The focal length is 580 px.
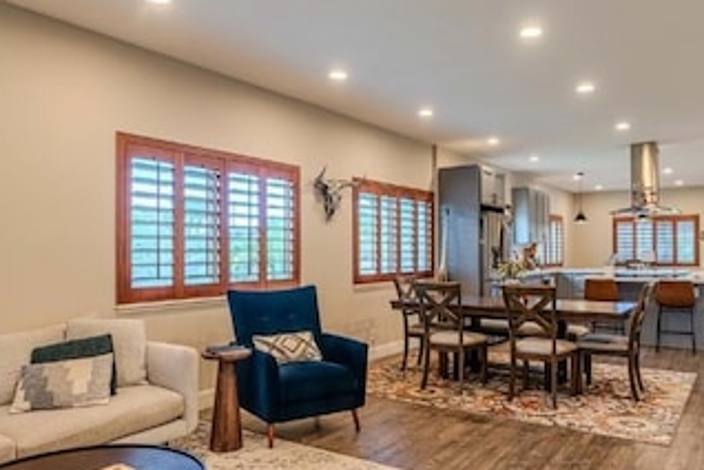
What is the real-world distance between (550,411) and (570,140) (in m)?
4.61

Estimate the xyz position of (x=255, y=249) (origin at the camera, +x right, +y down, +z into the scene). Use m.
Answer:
(-0.88, 0.14, 5.58)

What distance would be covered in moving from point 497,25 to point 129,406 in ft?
11.2

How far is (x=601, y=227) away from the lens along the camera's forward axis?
14075 millimetres

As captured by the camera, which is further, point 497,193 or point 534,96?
point 497,193

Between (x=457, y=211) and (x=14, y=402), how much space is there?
6.03 m

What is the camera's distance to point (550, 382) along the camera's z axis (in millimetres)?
5112

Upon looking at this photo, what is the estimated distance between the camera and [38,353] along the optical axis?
360 cm

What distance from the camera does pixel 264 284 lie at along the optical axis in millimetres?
5677

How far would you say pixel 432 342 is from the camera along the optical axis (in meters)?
5.44

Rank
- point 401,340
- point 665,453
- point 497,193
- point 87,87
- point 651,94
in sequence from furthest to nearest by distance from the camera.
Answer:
point 497,193, point 401,340, point 651,94, point 87,87, point 665,453

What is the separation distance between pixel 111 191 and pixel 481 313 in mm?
3332

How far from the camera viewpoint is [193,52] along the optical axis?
186 inches

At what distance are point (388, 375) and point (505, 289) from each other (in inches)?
70.9

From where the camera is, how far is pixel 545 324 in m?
4.83

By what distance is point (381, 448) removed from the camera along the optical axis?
3898 millimetres

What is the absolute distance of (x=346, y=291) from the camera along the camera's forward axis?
665 centimetres

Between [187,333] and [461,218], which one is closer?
[187,333]

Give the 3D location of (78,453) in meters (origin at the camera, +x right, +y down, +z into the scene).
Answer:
(-1.24, 1.00, 2.77)

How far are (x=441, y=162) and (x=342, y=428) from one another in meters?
5.16

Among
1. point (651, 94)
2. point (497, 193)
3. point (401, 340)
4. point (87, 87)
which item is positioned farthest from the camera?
point (497, 193)

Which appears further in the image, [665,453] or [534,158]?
[534,158]

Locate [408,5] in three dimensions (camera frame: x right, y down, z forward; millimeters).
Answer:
(376, -1455, 3700)
